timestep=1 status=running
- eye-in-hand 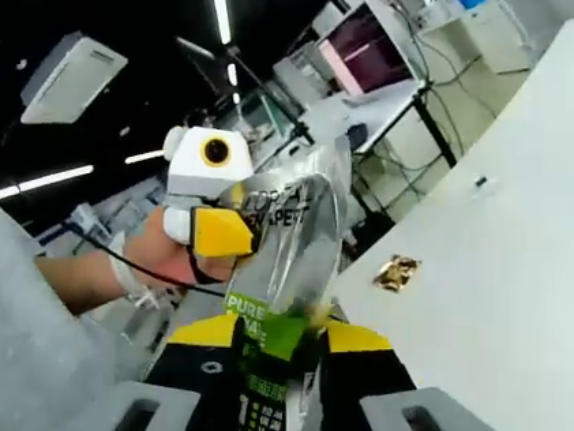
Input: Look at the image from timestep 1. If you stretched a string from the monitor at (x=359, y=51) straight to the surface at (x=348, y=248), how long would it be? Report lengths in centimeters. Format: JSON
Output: {"result_cm": 134.2}
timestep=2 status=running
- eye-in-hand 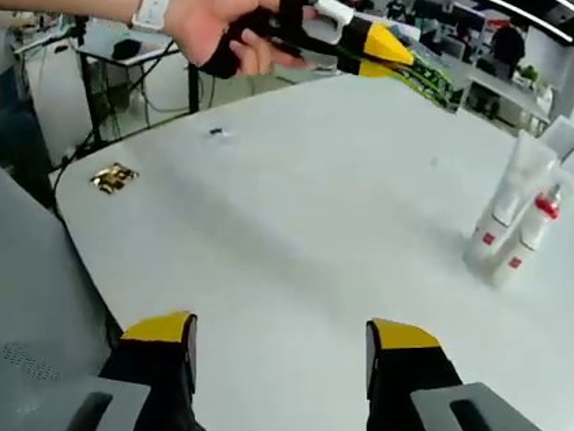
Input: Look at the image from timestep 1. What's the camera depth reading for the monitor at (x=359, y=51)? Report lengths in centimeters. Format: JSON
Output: {"result_cm": 65.9}
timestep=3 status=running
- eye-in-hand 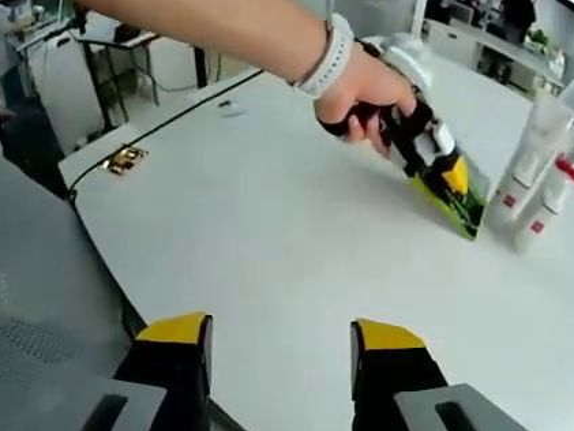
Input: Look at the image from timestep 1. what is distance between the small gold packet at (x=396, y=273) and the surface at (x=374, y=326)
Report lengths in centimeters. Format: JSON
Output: {"result_cm": 9.2}
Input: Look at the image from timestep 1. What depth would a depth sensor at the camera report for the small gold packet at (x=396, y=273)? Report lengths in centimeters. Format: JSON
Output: {"result_cm": 40.4}
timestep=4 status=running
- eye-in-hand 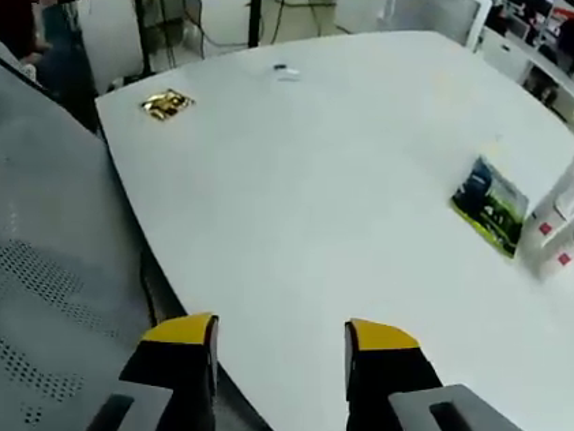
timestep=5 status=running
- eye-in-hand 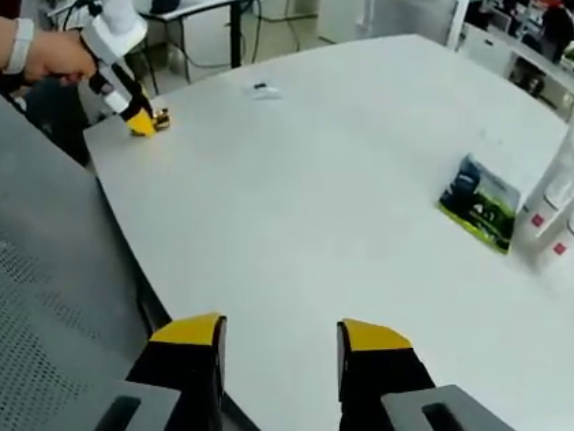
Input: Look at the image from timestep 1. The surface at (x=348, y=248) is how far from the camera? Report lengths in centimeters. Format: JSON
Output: {"result_cm": 181.8}
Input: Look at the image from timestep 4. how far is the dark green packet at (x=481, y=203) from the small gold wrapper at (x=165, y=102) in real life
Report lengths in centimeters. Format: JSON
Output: {"result_cm": 45.6}
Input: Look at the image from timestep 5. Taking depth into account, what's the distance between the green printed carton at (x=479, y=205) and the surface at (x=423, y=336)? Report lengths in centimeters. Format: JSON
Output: {"result_cm": 20.1}
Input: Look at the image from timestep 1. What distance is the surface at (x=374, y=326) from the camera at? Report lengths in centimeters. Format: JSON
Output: {"result_cm": 35.3}
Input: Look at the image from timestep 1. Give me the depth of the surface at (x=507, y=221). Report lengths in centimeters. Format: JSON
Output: {"result_cm": 30.1}
